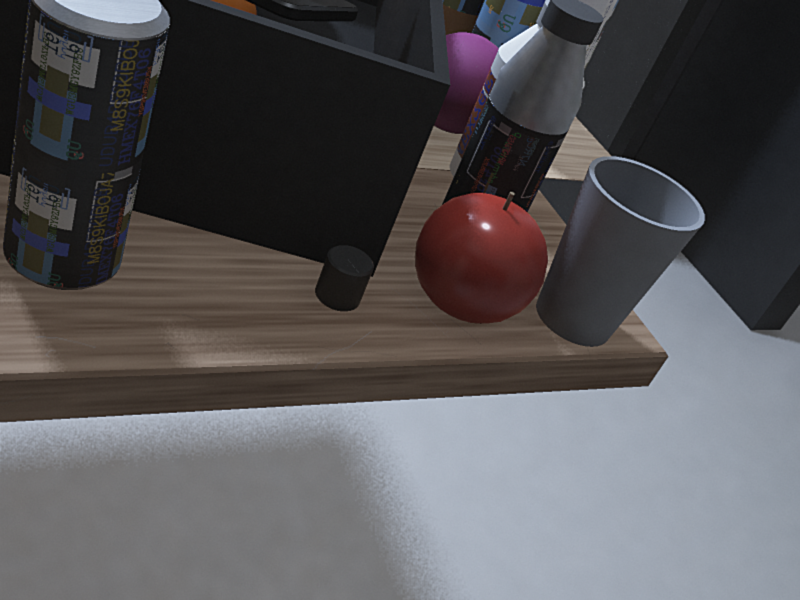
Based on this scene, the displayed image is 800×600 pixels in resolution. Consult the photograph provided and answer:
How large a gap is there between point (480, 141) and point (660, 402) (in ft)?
4.85

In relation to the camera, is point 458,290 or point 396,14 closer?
point 458,290

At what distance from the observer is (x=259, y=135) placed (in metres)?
0.47

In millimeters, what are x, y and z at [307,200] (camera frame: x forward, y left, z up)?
(492, 48, 52)

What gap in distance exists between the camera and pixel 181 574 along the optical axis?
1248 millimetres

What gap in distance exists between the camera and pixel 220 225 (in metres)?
0.50

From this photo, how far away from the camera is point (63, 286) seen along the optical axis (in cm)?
42.8

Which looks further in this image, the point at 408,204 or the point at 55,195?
the point at 408,204

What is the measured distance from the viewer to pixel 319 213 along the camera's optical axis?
49.7cm

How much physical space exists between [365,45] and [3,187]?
1.179 feet

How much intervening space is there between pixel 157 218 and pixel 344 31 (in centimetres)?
32.7

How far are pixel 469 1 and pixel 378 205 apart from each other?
348mm

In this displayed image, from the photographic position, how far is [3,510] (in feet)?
4.05

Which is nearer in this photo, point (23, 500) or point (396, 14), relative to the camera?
point (396, 14)

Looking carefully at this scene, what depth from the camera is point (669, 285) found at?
7.506 feet

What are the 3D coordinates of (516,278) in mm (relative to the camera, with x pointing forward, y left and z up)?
(482, -59, 11)

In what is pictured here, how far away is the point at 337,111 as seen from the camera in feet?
1.51
